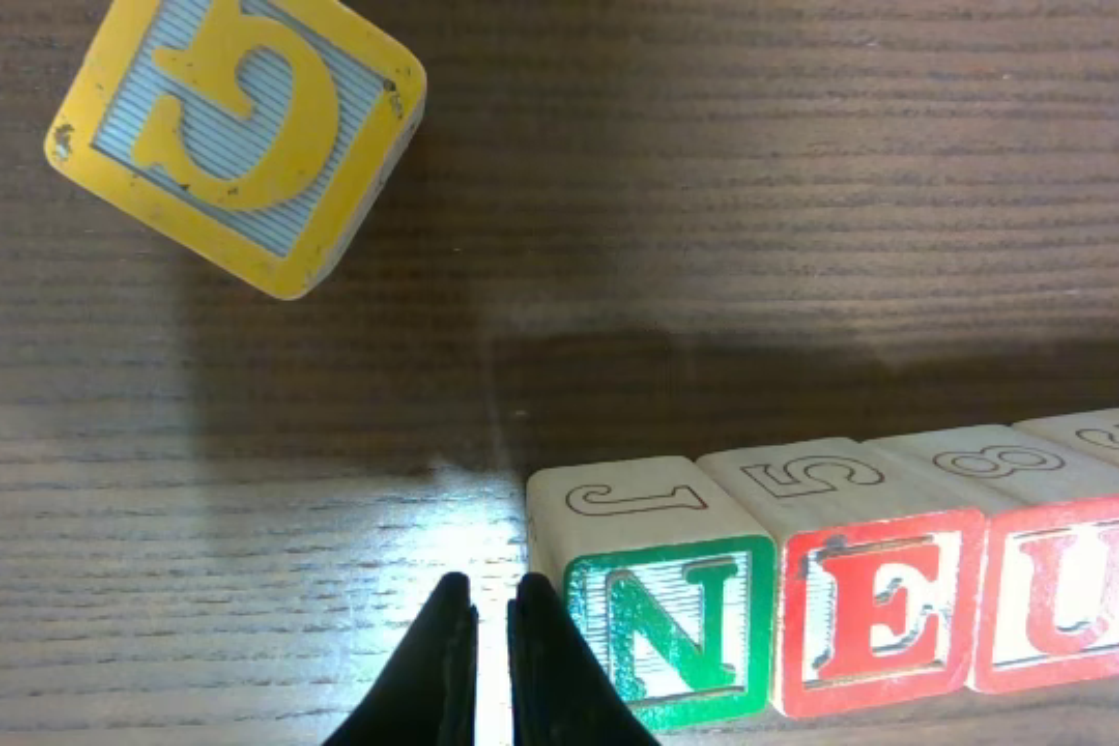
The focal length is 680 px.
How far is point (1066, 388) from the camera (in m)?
0.12
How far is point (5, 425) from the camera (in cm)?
10.4
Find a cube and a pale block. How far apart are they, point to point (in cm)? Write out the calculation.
Cube: at (1066, 550), depth ≈ 9.3 cm
Pale block: at (881, 537), depth ≈ 8.9 cm
Offset across the image ≈ 2.8 cm
Depth offset = 9.3 − 8.9 = 0.4 cm
Straight-line distance = √(offset across the image² + depth offset²) = √(2.8² + 0.4²) = 2.8 cm
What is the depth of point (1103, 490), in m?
0.10
